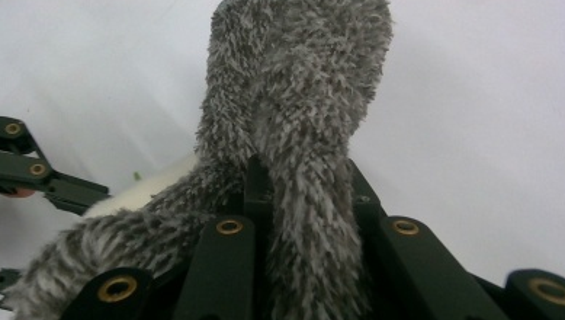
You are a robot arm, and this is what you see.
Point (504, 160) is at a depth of 7.3 inches.
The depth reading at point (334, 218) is 2.8 inches.
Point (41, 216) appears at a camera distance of 8.8 inches.
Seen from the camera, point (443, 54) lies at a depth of 8.1 inches.
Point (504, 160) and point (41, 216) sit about 12.2 inches from each other.
